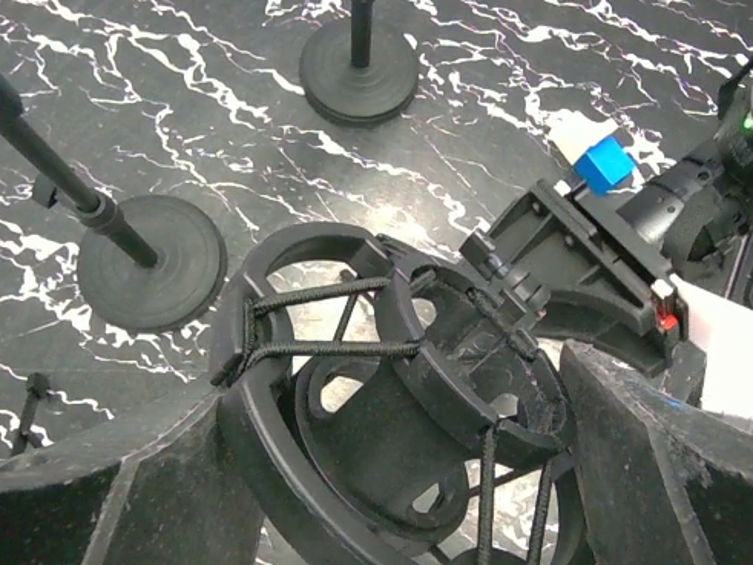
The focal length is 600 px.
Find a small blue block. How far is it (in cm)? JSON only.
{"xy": [605, 163], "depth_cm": 53.9}
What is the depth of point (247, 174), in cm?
52.4
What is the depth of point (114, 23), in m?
0.541
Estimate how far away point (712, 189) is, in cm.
31.6
